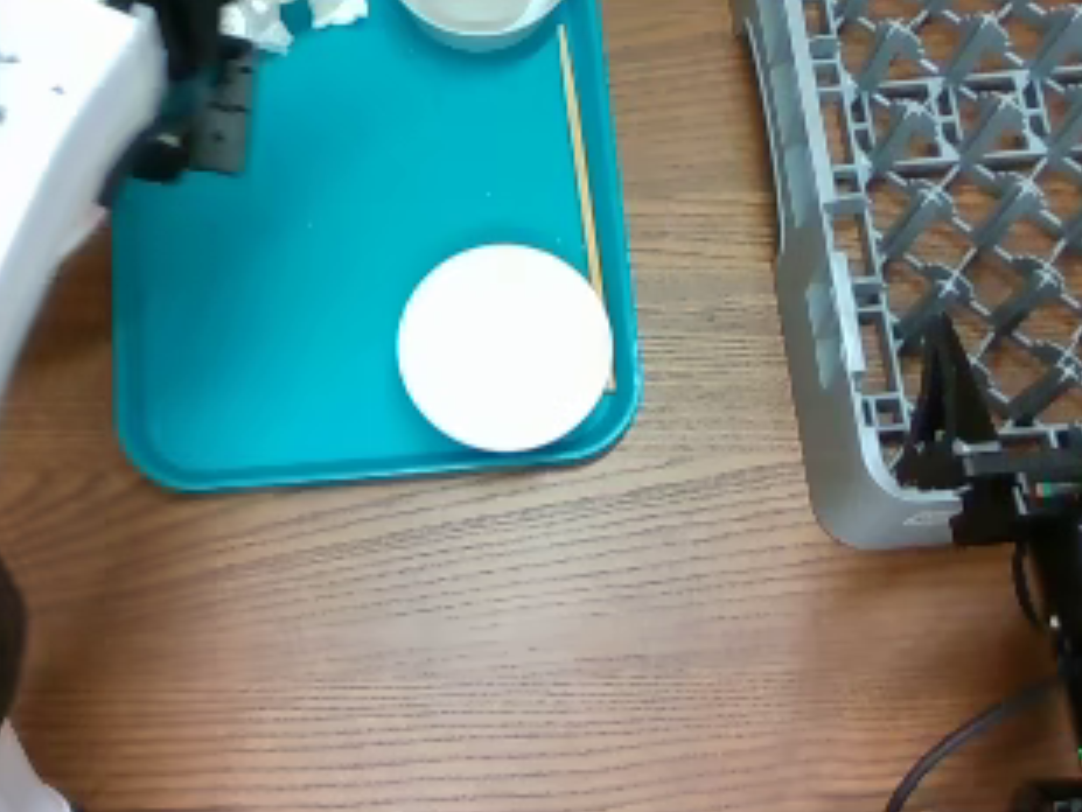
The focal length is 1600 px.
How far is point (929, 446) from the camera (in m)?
0.740
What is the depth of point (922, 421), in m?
0.740
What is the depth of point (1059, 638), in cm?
68.7
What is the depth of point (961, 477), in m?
0.701
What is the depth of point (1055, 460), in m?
0.686
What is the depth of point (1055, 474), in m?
0.684
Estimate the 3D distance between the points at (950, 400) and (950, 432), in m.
0.018
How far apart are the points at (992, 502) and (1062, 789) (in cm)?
13.4
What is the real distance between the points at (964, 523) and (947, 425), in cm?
5.5
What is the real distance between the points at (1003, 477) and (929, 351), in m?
0.078
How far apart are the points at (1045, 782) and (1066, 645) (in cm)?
7.2
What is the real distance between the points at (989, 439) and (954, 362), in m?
0.044
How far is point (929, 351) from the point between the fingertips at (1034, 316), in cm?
5.4
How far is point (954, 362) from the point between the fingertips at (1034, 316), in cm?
6.1
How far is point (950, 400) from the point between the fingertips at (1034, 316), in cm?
8.0
